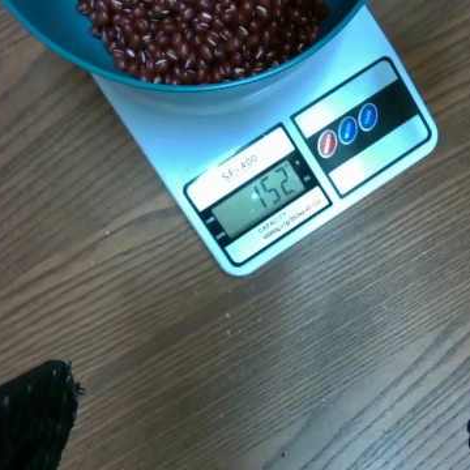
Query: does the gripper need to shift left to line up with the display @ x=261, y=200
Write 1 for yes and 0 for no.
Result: 1
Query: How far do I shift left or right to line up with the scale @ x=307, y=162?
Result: 1.5 cm to the right
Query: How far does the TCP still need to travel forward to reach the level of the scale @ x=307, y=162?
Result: roughly 17.0 cm
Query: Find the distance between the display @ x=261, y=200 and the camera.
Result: roughly 24.7 cm
